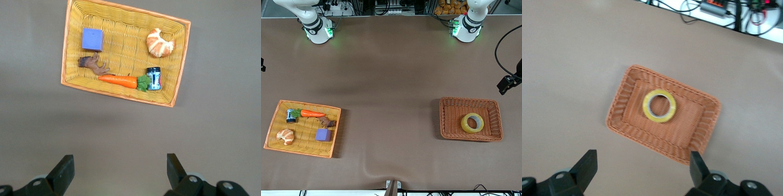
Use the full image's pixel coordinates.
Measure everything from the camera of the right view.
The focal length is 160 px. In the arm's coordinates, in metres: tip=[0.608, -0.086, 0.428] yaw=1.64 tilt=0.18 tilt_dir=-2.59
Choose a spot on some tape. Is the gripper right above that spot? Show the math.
Tape: pixel (660, 119)
Where the gripper would land: (661, 124)
Error right in the image ≈ -0.001 m
Error up in the image ≈ 0.019 m
Image right, in the arm's axes = (cos(yaw), sin(yaw)) = (cos(1.64), sin(1.64)) = (-0.069, 0.998)
Image up, in the arm's axes = (-sin(yaw), cos(yaw)) = (-0.998, -0.069)
Move = error right × image right + error up × image up = -0.001 × (-0.069, 0.998) + 0.019 × (-0.998, -0.069) = (-0.019, -0.002) m
Target = tip + move = (0.608, -0.086) + (-0.019, -0.002) = (0.589, -0.088) m
Length of the move = √((-0.019)² + (-0.002)²) = 0.019 m
Lined up (within 0.02 m)? 0.019 < 0.02, so yes
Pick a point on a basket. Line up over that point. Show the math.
Basket: pixel (632, 123)
Where the gripper would land: (661, 124)
Error right in the image ≈ -0.107 m
Error up in the image ≈ 0.004 m
Image right, in the arm's axes = (cos(yaw), sin(yaw)) = (cos(1.64), sin(1.64)) = (-0.069, 0.998)
Image up, in the arm's axes = (-sin(yaw), cos(yaw)) = (-0.998, -0.069)
Move = error right × image right + error up × image up = -0.107 × (-0.069, 0.998) + 0.004 × (-0.998, -0.069) = (0.003, -0.107) m
Target = tip + move = (0.608, -0.086) + (0.003, -0.107) = (0.611, -0.193) m
Length of the move = √(0.003² + (-0.107)²) = 0.107 m
Lined up before the move (within 0.02 m)? 0.107 ≥ 0.02, so no
